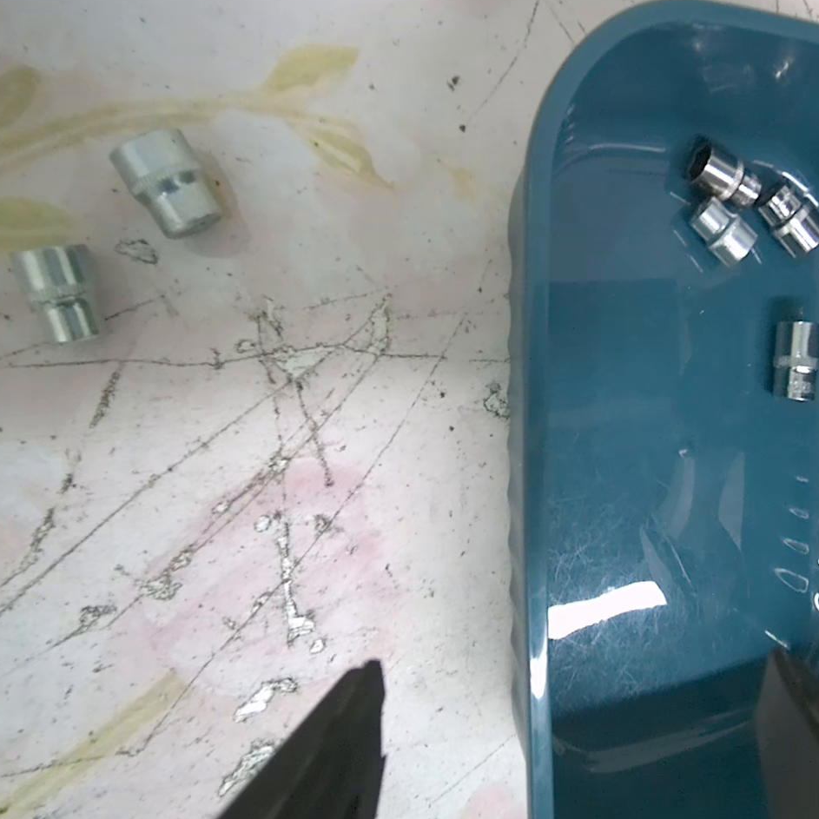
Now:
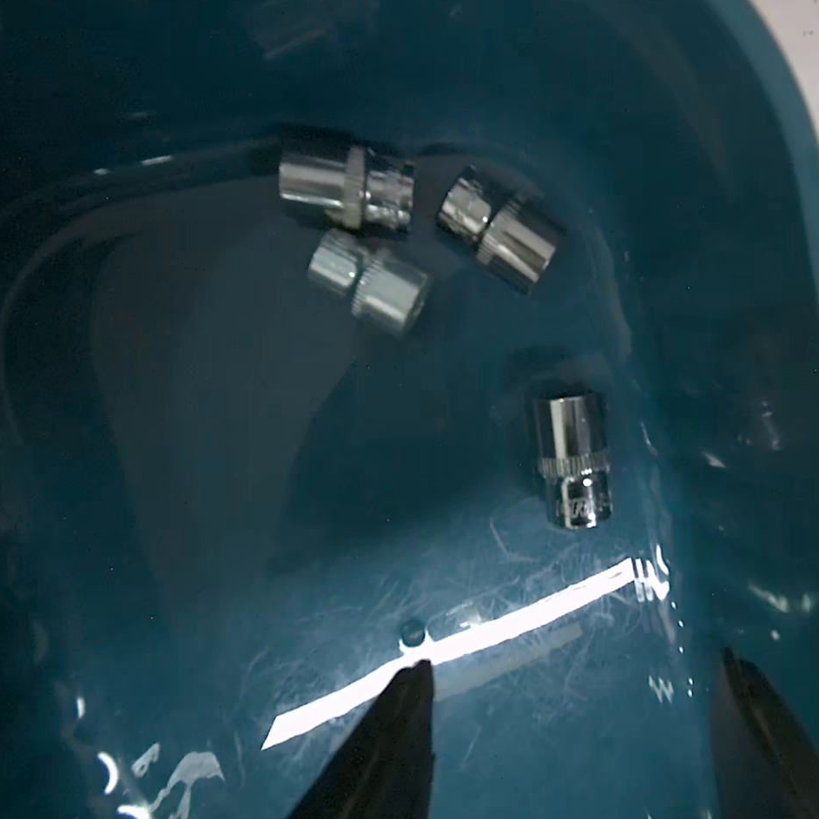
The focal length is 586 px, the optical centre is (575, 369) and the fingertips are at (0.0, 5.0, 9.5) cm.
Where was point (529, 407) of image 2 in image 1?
[777, 326]
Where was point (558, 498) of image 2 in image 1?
[785, 380]
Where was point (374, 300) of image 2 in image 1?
[729, 244]
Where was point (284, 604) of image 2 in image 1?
[628, 406]
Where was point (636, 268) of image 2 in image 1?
out of view
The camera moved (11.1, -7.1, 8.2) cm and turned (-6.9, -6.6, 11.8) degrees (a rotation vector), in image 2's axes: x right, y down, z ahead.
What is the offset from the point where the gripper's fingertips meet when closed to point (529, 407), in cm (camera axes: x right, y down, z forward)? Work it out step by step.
Same point in image 1: (777, 326)
Lens distortion: small
With the camera's turn undone = (777, 326) rotated by (6.9, 6.6, -11.8) degrees = (839, 200)
Parallax in x = 839 - 529 = 310 px
Pixels from centre = 839 - 575 = 264 px
Depth = (focal length × move right - pixels from centre × move ahead) / parallax = (586 × 11.1 - 264 × 8.2) / 310 = (6504.6 - 2164.8) / 310 = 4339.8 / 310 = 14.0 cm
Right of the camera = (x - centre x) × depth / focal length = (529 - 575) × 14.0 / 586 = -1.1 cm
Down from the camera = (y - centre y) × depth / focal length = (407 - 369) × 14.0 / 586 = 0.9 cm
Offset = (right, down, depth) - fingertips = (-1.1, 0.9, 14.0) - (0.0, 5.0, 9.5) = (-1.1, -4.1, 4.5) cm
If I closed now, would that point be between the fingertips? no
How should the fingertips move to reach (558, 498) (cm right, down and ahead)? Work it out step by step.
Same point in image 1: (785, 380)
Lens distortion: small
With the camera's turn undone = (785, 380) rotated by (6.9, 6.6, -11.8) degrees = (857, 255)
Parallax in x = 857 - 558 = 299 px
Pixels from centre = 857 - 575 = 282 px
Depth = (focal length × move right - pixels from centre × move ahead) / parallax = (586 × 11.1 - 282 × 8.2) / 299 = (6504.6 - 2312.4) / 299 = 4192.2 / 299 = 14.0 cm
Right of the camera ≈ -0.4 cm
Down from the camera ≈ 2.9 cm
Offset = (right, down, depth) - fingertips = (-0.4, 2.9, 14.0) - (0.0, 5.0, 9.5) = (-0.4, -2.1, 4.5) cm
If I closed now, would that point be between the fingertips? no
